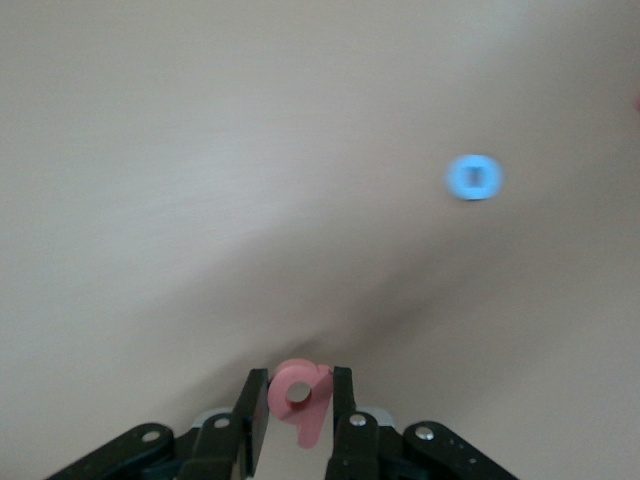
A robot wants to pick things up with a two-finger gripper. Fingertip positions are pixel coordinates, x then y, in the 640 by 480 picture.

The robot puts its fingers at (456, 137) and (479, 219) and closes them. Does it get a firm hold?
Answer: Yes

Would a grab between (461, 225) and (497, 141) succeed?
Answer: Yes

